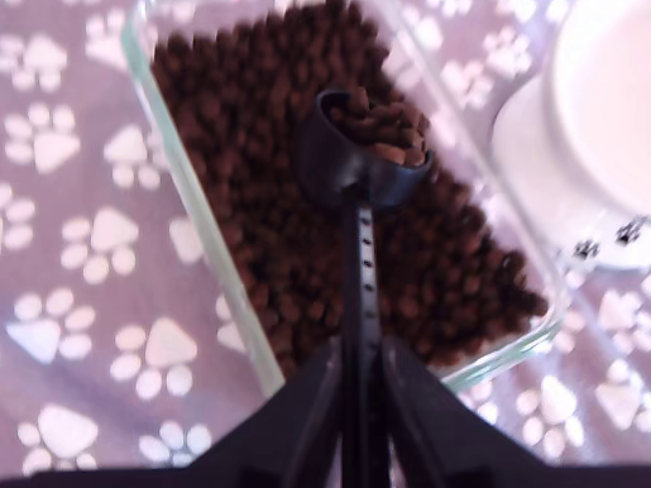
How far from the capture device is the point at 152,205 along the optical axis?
258 mm

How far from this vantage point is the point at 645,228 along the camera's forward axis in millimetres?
280

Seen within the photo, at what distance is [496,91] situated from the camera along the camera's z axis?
32.6 cm

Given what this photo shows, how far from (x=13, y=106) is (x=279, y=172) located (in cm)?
12.8

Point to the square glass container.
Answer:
(229, 259)

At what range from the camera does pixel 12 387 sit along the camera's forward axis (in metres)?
0.212

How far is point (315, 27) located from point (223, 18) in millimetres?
40

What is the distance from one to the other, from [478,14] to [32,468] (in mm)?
328

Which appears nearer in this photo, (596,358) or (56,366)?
(56,366)

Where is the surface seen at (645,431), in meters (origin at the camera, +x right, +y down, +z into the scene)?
(0.146, 0.085, 0.260)

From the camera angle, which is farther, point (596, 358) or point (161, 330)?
point (596, 358)

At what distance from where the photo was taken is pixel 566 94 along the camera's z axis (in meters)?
0.250

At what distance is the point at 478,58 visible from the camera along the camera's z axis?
334 millimetres

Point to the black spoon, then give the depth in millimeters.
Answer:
(358, 151), 172 millimeters

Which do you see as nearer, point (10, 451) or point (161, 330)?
point (10, 451)

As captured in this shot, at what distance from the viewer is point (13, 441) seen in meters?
0.210

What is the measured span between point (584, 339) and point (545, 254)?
0.261 feet

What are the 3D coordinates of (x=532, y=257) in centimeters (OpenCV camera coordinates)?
(7.9, 0.5, 21.7)

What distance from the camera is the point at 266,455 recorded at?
0.083 m
